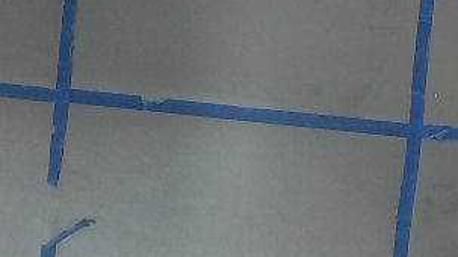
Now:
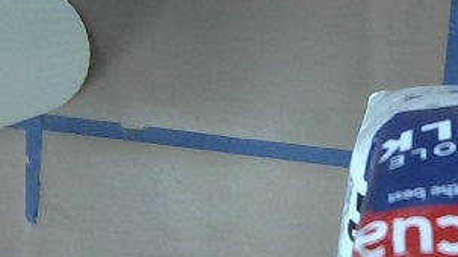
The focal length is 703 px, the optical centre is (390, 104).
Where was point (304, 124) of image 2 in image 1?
[300, 95]
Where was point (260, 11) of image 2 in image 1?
[266, 2]
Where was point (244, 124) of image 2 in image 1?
[249, 95]
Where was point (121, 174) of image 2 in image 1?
[139, 140]
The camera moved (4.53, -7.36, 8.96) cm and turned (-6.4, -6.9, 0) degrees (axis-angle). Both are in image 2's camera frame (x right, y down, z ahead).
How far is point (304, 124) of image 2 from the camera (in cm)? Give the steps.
Match in image 1: (300, 95)
Lens distortion: small
Without the rotation = (300, 95) rotated by (6.4, 6.9, 0) degrees = (385, 16)
Shift in y = 16 − 124 = -108 px
Pixels from centre = 16 − 104 = -88 px
Depth = (focal length × move down − pixels from centre × move ahead) / shift = (703 × (-7.36) − (-88) × 8.96) / (-108) = (-5174.08 − (-788.48)) / (-108) = -4385.6 / (-108) = 40.6 cm
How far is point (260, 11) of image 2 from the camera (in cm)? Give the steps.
Match in image 1: (266, 2)
Lens distortion: small
Without the rotation = (266, 2) rotated by (6.4, 6.9, 0) degrees = (350, -78)
Shift in x = 350 − 260 = 90 px
Pixels from centre = 350 − 390 = -40 px
Depth = (focal length × move right − pixels from centre × move ahead) / shift = (703 × 4.53 − (-40) × 8.96) / 90 = (3184.59 − (-358.4)) / 90 = 3542.99 / 90 = 39.4 cm
